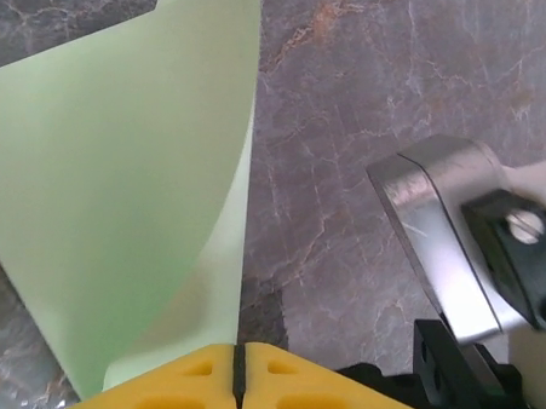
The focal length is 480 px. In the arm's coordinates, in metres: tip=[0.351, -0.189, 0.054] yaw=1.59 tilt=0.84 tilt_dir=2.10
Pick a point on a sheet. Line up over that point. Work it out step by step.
Sheet: pixel (116, 178)
Spot straight below the gripper: (140, 321)
Gap right in the image ≈ -0.003 m
Gap up in the image ≈ 0.037 m
Image right, in the arm's axes = (cos(yaw), sin(yaw)) = (cos(1.59), sin(1.59)) = (-0.019, 1.000)
Image up, in the arm's axes = (-sin(yaw), cos(yaw)) = (-1.000, -0.019)
Move = gap right × image right + gap up × image up = -0.003 × (-0.019, 1.000) + 0.037 × (-1.000, -0.019) = (-0.037, -0.004) m
Goal = tip + move = (0.351, -0.189) + (-0.037, -0.004) = (0.314, -0.193) m
Length of the move = √((-0.037)² + (-0.004)²) = 0.037 m
Lined up before the move (within 0.02 m)? 0.037 ≥ 0.02, so no
